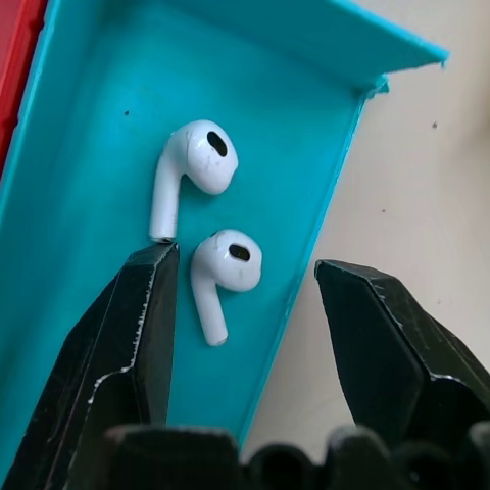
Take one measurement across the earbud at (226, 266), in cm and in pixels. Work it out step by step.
Physical size ≈ 2.5 cm
Edges: (199, 316), (244, 235)
Size in pixels = √((244 − 199)² + (316 − 235)²) = 93 px
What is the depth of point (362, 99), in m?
0.11
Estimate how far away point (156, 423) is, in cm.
6.7
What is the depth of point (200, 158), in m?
0.09
